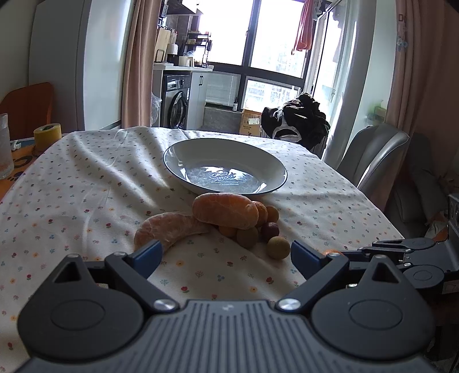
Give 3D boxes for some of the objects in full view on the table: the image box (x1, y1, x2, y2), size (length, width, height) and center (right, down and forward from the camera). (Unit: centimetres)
- green round fruit: [267, 236, 290, 260], [2.7, 1.7, 2.1], [5.6, 7.2, 23.3] cm
- green round fruit: [236, 227, 258, 249], [2.4, 1.3, 2.1], [2.0, 6.1, 24.0] cm

